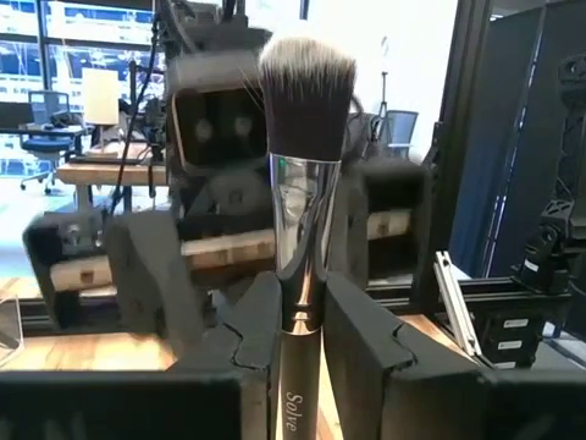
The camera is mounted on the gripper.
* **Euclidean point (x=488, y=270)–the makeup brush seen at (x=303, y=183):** 2883 mm
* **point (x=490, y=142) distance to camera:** 2617 mm
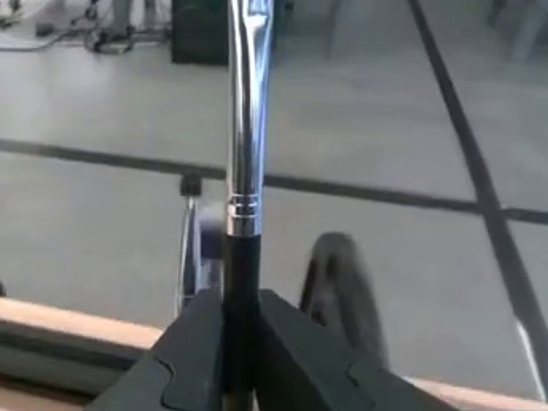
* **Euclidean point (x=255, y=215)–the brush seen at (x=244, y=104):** 19 mm
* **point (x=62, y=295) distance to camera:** 1293 mm
